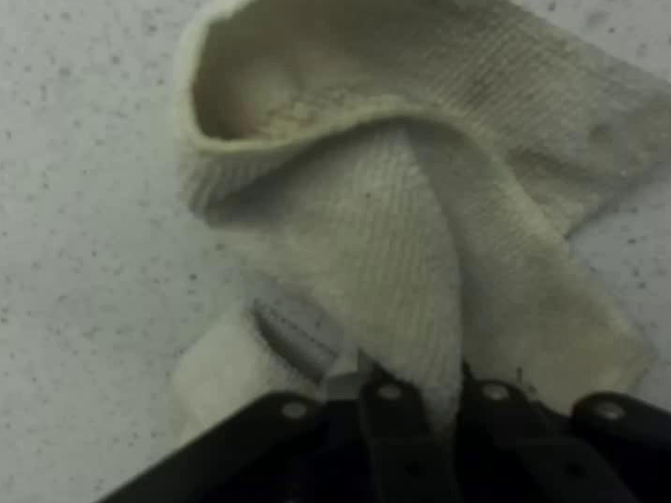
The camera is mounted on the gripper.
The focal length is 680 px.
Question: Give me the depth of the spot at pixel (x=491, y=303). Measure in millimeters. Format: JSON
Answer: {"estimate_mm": 171}

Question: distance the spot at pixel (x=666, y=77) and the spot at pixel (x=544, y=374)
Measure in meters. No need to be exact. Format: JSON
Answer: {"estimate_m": 0.08}

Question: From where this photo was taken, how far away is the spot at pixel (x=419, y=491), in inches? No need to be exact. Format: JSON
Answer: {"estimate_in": 4}

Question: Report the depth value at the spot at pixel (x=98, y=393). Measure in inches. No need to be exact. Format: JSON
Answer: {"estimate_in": 8}

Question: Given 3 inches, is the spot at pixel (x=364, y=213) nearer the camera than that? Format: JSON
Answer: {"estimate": false}

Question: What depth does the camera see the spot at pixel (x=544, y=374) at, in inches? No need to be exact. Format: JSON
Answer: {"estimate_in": 7}

